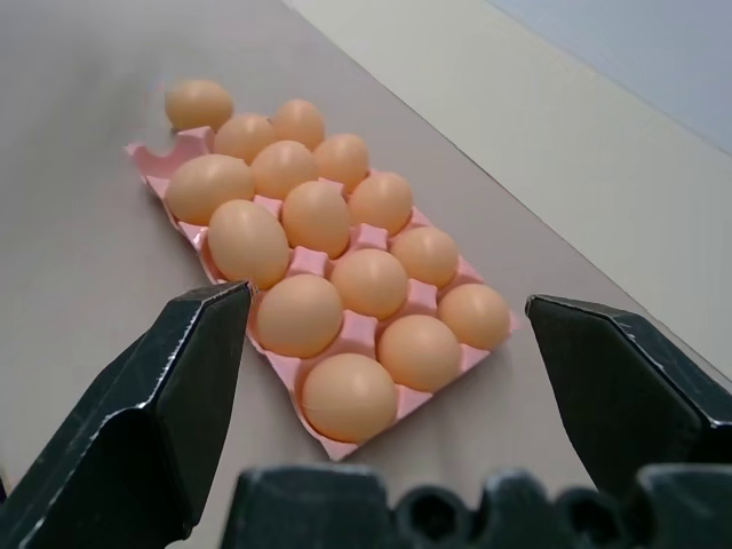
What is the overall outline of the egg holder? It is roughly rectangular, longer than it is wide.
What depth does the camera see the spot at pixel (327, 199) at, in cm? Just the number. 25.7
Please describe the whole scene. A pink tray filled with light brown eggs sits on a plain greyish surface, with one egg apparently outside the tray at its far end. Dark gripper jaws reach in from the left and right at the bottom of the view. A pale, plain area is visible in the upper right.
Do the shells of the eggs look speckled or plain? The shells look plain, in an even light brown or peach colour without obvious speckles.
